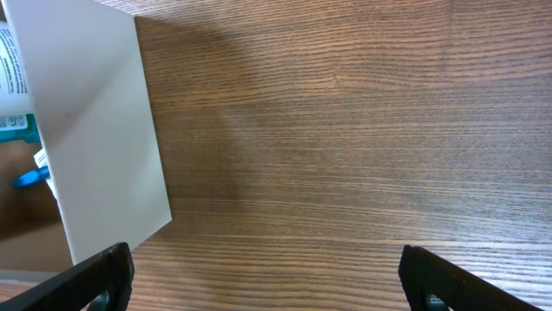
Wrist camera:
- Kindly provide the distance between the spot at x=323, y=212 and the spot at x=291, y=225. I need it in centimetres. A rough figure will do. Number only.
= 3
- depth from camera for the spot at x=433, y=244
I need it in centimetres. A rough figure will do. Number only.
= 22
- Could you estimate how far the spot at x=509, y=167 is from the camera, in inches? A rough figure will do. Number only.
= 8
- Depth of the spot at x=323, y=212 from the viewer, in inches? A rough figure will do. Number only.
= 9
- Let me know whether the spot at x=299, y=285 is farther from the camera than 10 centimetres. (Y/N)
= Y
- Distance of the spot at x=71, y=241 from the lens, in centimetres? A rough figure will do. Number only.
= 17
